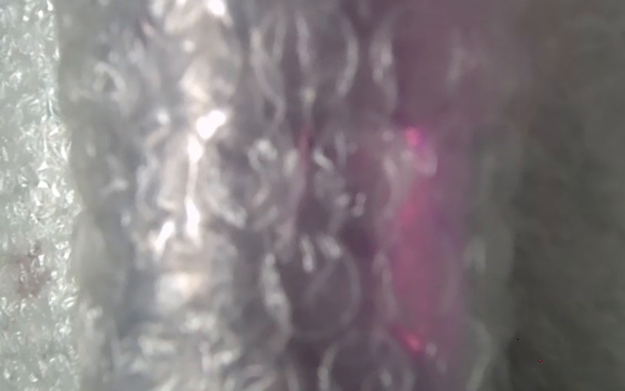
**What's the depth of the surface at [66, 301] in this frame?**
Looks like 14.1 centimeters.

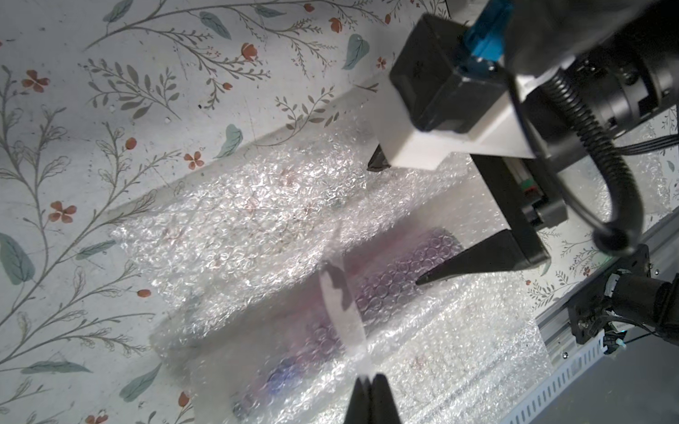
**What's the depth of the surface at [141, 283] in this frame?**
Looks like 23.3 centimeters.

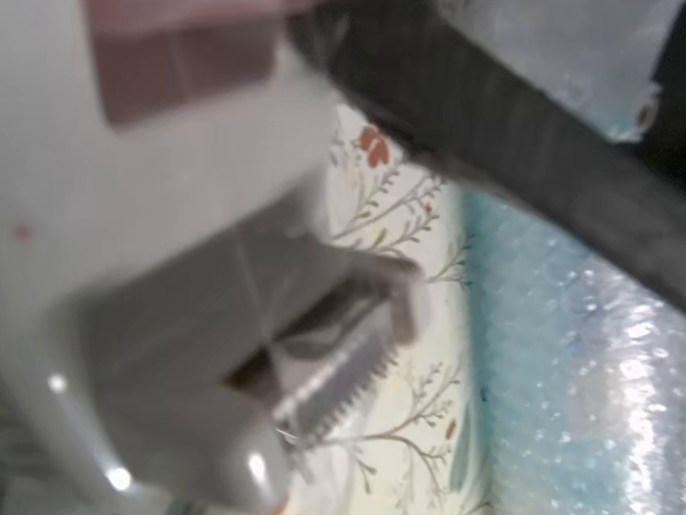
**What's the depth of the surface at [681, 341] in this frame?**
Looks like 15.3 centimeters.

